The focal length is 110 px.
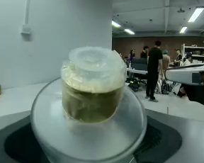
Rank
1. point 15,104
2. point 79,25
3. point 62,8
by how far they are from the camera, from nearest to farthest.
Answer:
point 15,104, point 62,8, point 79,25

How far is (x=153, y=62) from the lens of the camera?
2.892 metres

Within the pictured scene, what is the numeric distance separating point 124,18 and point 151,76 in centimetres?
258.6

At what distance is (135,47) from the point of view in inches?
204.12

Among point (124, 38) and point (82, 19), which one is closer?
point (82, 19)

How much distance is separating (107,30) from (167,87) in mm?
3141

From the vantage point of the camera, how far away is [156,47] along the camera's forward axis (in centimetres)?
296.2

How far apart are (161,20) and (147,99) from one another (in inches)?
126.70

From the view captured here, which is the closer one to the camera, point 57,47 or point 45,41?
point 45,41

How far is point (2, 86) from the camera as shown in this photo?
0.754m

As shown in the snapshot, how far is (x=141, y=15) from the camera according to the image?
11.361ft

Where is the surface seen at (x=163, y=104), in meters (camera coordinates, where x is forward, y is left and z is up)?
(2.959, -1.728, -0.696)

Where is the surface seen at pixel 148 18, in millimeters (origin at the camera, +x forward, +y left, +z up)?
(3773, -1985, 2442)

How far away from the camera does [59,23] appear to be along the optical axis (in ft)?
3.672

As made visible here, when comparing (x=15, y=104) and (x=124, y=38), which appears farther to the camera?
(x=124, y=38)

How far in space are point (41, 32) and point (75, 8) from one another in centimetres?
69.3

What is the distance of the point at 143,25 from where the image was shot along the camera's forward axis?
4.421 m

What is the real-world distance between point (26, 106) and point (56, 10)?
1.126 metres

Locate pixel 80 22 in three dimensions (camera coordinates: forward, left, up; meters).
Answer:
(1.431, 0.315, 0.894)

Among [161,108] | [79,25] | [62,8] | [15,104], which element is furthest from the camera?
[161,108]

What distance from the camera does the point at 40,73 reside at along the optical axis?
1.085 metres

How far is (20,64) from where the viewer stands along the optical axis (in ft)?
2.832

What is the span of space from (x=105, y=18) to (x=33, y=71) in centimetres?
178.6
